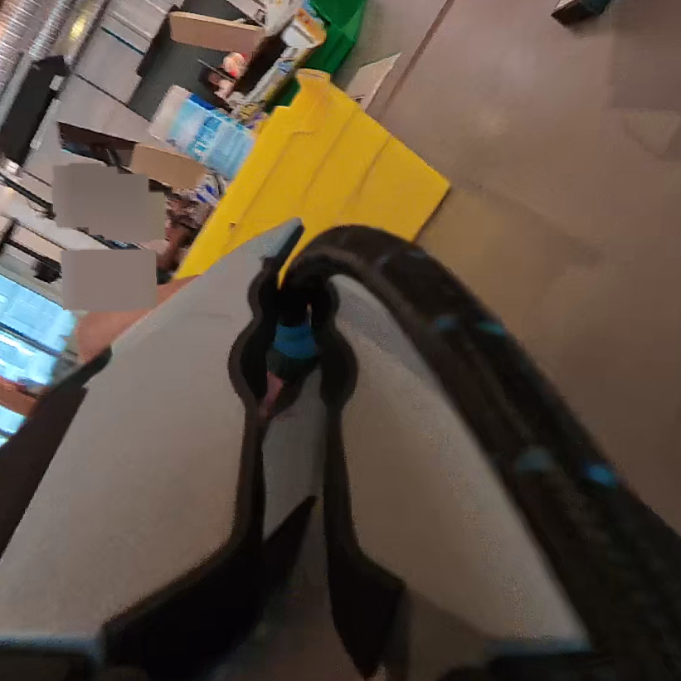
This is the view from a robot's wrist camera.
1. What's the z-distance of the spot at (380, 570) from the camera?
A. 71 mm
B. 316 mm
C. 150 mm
A
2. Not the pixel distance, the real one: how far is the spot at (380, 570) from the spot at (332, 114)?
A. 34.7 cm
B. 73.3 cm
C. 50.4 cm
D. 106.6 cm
A
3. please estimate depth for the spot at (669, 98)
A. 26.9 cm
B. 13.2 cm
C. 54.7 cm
A
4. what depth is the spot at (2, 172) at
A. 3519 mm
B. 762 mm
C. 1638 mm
C
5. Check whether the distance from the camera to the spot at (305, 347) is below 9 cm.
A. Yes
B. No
B
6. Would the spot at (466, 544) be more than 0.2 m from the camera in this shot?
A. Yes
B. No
B
